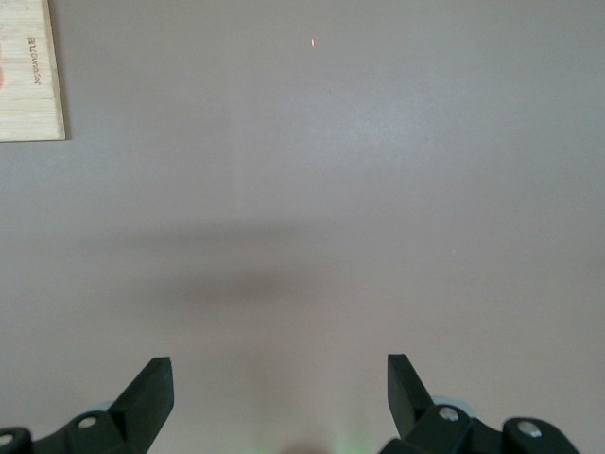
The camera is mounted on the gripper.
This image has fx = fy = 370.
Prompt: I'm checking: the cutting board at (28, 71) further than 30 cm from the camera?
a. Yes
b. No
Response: a.

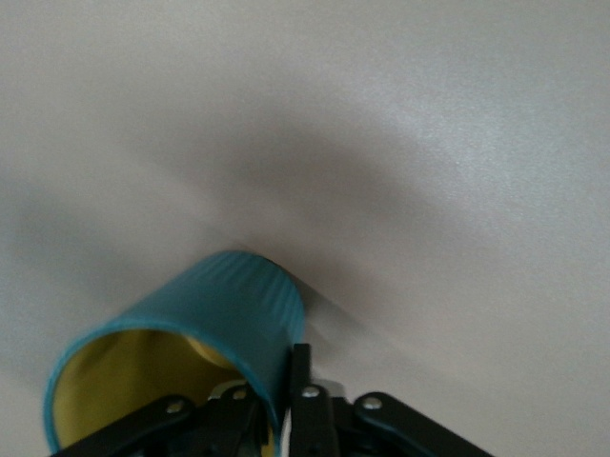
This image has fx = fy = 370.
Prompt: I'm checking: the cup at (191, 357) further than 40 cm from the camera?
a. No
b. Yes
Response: a.

